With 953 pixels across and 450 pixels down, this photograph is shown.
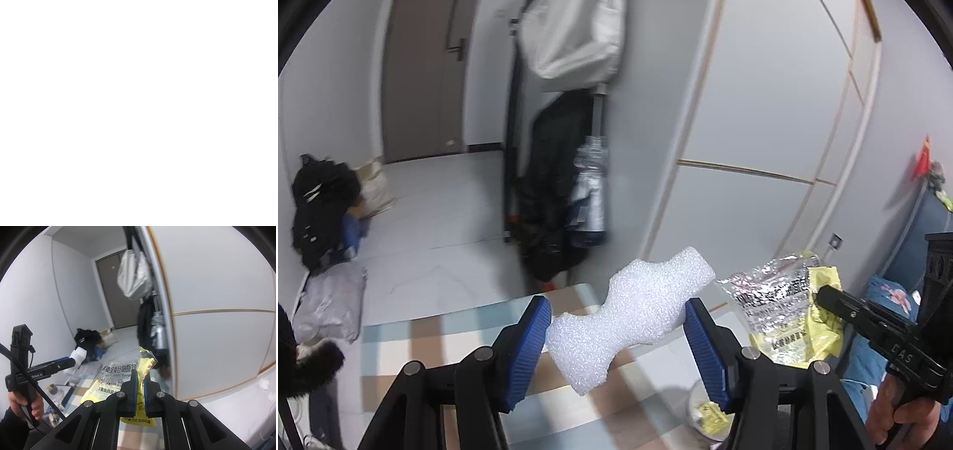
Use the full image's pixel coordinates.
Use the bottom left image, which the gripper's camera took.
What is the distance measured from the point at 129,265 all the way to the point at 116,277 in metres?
2.134

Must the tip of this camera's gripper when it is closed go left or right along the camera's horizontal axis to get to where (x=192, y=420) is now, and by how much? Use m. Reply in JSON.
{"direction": "right", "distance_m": 0.034}

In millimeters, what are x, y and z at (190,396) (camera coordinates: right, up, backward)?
(320, -330, -580)

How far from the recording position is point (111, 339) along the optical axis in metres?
1.855

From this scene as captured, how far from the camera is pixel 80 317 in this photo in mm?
1572

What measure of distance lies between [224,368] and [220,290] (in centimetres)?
40.8

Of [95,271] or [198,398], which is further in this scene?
[95,271]

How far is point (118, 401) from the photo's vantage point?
0.070 m

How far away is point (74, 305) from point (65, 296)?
0.768 feet

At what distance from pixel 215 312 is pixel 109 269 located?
267.6cm

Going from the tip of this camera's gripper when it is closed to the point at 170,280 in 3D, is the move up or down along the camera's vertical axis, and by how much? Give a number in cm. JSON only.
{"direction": "up", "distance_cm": 24.9}

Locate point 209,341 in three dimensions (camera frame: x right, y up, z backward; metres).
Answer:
(0.285, 0.017, -0.379)

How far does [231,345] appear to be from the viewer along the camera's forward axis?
36.9cm

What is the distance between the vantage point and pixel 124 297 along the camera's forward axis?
7.824 feet

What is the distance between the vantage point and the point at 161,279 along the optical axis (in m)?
0.293

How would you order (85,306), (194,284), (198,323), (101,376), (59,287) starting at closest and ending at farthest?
1. (101,376)
2. (194,284)
3. (198,323)
4. (59,287)
5. (85,306)

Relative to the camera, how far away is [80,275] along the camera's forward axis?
1.515 metres

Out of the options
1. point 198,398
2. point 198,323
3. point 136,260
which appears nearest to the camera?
point 198,323

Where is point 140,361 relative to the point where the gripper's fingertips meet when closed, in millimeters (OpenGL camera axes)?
(-2, 16, -9)

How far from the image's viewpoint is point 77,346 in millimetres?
1323

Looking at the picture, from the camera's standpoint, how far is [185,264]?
0.828ft

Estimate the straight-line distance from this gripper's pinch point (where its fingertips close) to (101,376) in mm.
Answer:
59

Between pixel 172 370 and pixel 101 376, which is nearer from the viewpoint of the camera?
pixel 101 376

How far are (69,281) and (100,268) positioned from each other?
1165 millimetres

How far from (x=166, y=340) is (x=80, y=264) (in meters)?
2.368

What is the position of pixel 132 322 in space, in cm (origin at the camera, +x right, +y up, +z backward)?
(-21.4, 58.7, -269.8)
